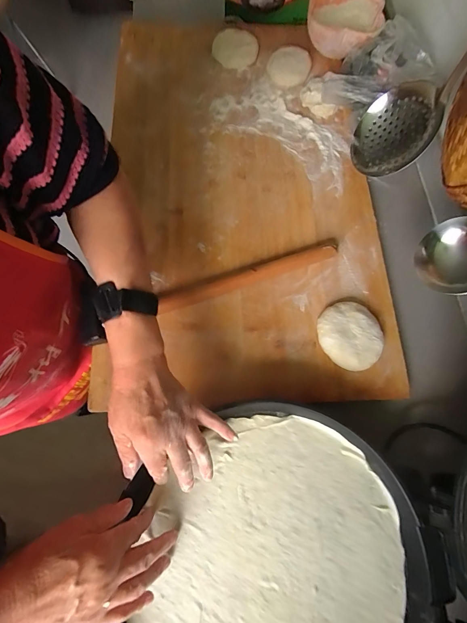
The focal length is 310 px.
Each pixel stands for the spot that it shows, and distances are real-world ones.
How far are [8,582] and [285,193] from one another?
0.556m

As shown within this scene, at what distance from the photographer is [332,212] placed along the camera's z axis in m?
0.515

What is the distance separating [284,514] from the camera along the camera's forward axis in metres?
0.353

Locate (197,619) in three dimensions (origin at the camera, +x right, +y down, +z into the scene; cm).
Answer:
(-3.8, 32.5, 32.2)

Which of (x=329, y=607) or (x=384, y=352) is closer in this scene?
(x=329, y=607)

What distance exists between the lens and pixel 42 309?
287 mm

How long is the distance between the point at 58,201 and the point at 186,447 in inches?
10.35

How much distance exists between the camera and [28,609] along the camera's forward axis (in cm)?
23.6

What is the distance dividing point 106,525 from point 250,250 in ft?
1.268

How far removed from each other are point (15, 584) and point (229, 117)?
67.0 centimetres

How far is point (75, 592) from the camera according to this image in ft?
0.822

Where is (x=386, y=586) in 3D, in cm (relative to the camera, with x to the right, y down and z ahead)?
(16.9, 30.4, 33.8)

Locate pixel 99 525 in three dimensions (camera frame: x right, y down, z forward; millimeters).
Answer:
(-126, 201, 288)

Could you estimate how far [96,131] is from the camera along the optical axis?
0.270 meters

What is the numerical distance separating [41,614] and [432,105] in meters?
0.715

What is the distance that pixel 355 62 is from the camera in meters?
0.555

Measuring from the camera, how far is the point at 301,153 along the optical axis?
54.7 cm

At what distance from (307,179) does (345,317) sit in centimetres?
25.3

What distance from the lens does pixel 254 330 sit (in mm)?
447

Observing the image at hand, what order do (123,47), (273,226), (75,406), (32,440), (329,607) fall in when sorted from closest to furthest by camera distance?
(329,607), (273,226), (123,47), (75,406), (32,440)

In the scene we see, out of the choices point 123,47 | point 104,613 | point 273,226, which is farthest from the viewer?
point 123,47

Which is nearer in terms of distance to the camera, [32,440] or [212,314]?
[212,314]

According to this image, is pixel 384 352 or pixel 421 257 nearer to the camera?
pixel 421 257
